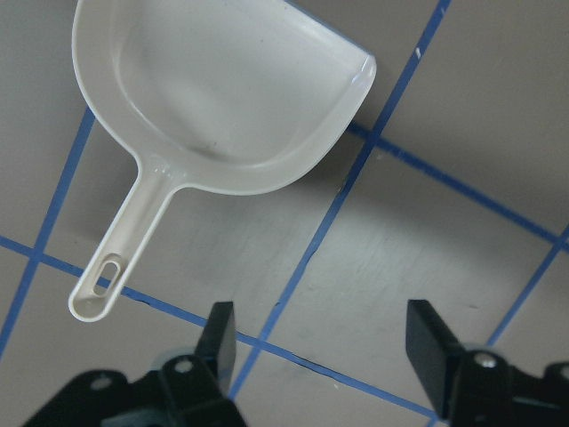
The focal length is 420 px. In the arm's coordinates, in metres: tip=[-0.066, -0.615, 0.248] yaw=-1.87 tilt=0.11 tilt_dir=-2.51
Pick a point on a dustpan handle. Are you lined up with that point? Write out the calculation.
Dustpan handle: at (137, 218)
Going straight down, the gripper lands at: (286, 183)
Offset right in the image ≈ -0.119 m
Offset up in the image ≈ -0.006 m
Image right, in the arm's axes = (cos(yaw), sin(yaw)) = (cos(-1.87), sin(-1.87)) = (-0.295, -0.956)
Image up, in the arm's axes = (-sin(yaw), cos(yaw)) = (0.956, -0.295)
Move = offset right · image right + offset up · image up = -0.119 · (-0.295, -0.956) + (-0.006) · (0.956, -0.295) = (0.029, 0.116) m
Goal = tip + move = (-0.066, -0.615) + (0.029, 0.116) = (-0.037, -0.499) m
Distance to move = √(0.029² + 0.116²) = 0.120 m
Lined up (within 0.02 m)? 0.120 ≥ 0.02, so no
